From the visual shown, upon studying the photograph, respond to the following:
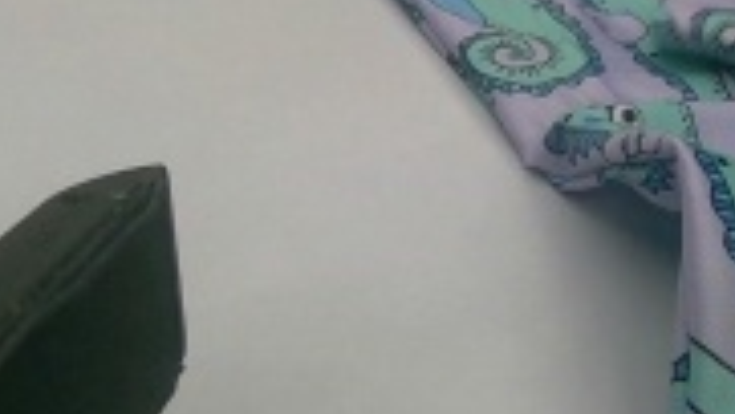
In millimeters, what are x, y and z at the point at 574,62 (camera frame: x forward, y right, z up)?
(251, 61, 42)

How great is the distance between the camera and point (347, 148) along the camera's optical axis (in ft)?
0.767

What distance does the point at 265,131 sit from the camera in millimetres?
239

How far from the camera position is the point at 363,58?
268 mm

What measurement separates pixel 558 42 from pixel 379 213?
0.087 meters

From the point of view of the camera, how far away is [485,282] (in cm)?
19.6

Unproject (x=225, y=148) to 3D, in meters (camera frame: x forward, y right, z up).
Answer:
(0.234, -0.036, 0.016)

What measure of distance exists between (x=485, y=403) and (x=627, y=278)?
49 millimetres

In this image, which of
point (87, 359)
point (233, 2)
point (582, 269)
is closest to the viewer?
point (87, 359)

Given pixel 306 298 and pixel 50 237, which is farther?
pixel 306 298

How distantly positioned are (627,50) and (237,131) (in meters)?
0.119

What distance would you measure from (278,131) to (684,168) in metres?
0.116

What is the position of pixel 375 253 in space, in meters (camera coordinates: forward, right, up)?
(0.204, 0.002, -0.010)

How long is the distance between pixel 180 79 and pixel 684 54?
0.491 ft

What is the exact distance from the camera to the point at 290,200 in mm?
218

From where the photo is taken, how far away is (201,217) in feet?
0.700

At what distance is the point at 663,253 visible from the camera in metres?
0.203

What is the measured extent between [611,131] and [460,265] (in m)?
0.047

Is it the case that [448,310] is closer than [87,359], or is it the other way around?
[87,359]

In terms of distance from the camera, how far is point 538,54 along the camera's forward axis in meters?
0.254

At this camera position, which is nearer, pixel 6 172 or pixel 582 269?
pixel 582 269

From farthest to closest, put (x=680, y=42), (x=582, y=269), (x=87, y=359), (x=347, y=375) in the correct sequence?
(x=680, y=42), (x=582, y=269), (x=347, y=375), (x=87, y=359)

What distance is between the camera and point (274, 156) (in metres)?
0.231
